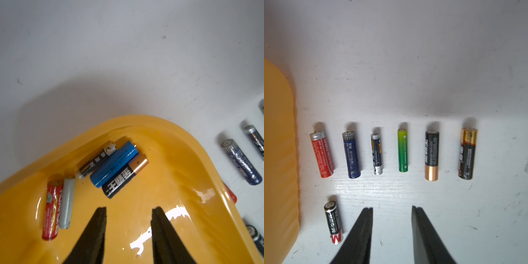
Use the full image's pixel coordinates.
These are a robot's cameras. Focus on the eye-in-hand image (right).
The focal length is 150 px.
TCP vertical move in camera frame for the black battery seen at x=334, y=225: down
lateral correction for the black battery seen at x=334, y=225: left 6.7 cm
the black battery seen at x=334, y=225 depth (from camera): 17.4 cm
